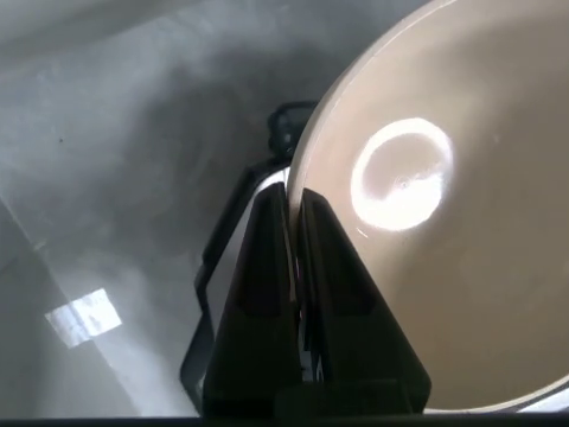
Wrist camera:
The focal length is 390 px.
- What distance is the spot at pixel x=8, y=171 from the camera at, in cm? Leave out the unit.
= 54.4
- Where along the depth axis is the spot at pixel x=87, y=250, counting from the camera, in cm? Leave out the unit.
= 60.7
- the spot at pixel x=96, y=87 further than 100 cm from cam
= No.
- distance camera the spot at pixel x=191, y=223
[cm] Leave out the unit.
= 63.6
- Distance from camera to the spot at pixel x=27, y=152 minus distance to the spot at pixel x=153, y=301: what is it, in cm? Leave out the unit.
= -12.1
